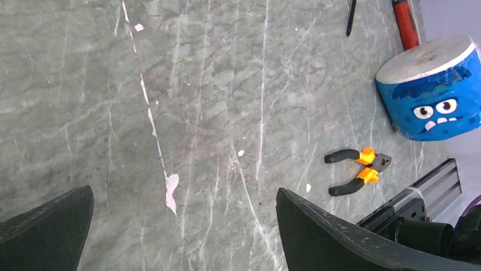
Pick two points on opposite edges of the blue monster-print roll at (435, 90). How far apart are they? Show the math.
Physical size ≈ 13.6 cm
Edge pixels: (420, 45), (451, 136)
Size in pixels = √((451 − 420)² + (136 − 45)²) = 96 px
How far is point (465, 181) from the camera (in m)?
0.625
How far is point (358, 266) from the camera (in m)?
0.076
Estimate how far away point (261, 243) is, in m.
0.317
